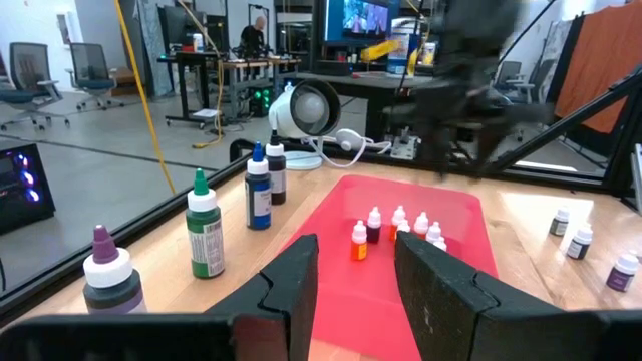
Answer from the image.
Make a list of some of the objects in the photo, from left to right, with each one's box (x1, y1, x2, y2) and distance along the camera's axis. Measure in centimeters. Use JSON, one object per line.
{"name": "office chair", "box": [0, 42, 70, 131], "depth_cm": 340.5}
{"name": "office chair", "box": [65, 43, 124, 110], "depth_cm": 391.2}
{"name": "purple paint bottle", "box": [83, 226, 146, 314], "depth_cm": 22.2}
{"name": "monitor", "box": [164, 6, 205, 45], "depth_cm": 340.3}
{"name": "green paint bottle", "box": [187, 168, 225, 278], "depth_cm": 32.2}
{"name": "blue paint bottle", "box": [245, 141, 272, 230], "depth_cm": 42.1}
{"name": "black paint bottle", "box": [266, 130, 287, 205], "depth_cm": 49.0}
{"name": "red mat", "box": [288, 175, 497, 361], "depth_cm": 25.7}
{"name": "monitor", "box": [342, 0, 389, 39], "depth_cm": 124.7}
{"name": "small orange bottle", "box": [351, 220, 367, 261], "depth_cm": 38.1}
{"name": "small dropper bottle", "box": [366, 207, 381, 244], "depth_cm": 42.0}
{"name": "small orange bottle", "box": [389, 206, 406, 242], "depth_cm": 42.8}
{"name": "small dropper bottle", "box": [413, 212, 429, 239], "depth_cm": 41.1}
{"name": "small white-capped bottle", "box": [550, 207, 570, 236], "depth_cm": 47.1}
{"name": "black paint bottle", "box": [567, 224, 593, 260], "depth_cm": 40.9}
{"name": "purple paint bottle", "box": [607, 251, 639, 292], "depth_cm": 35.8}

